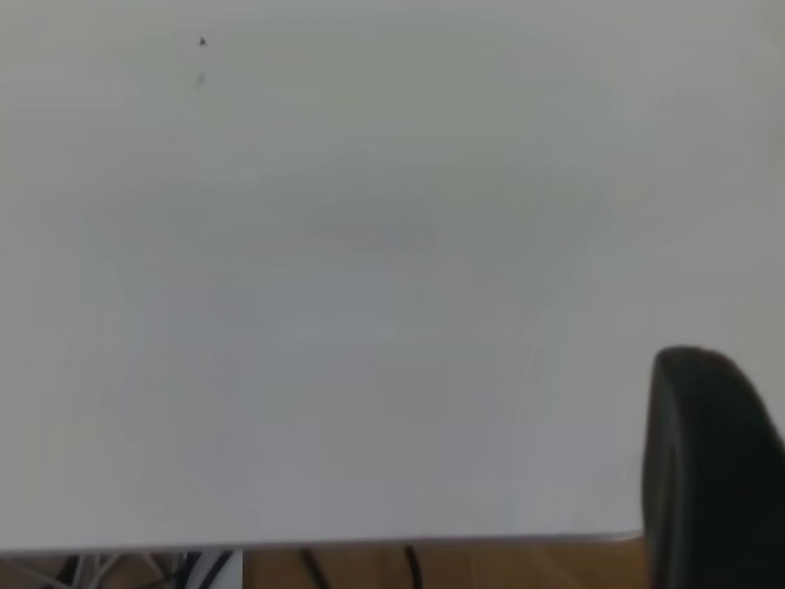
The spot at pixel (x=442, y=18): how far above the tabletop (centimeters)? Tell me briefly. It's 0.0 centimetres up.
